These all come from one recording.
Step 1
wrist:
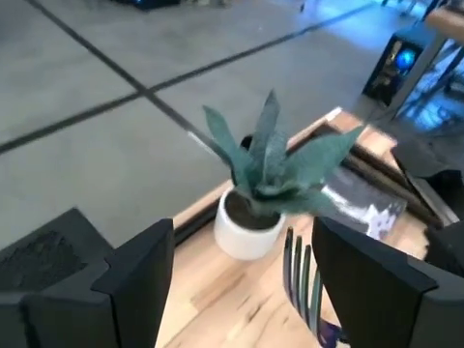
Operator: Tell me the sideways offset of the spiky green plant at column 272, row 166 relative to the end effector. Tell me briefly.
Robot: Should be 6.2 cm right.
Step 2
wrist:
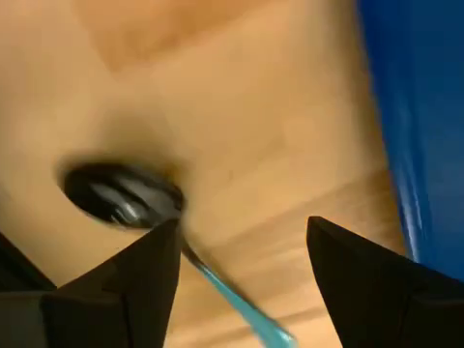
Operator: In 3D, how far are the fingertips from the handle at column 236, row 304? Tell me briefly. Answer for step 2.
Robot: roughly 12.5 cm
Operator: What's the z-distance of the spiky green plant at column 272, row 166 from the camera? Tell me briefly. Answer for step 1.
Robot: 40.1 cm from the camera.
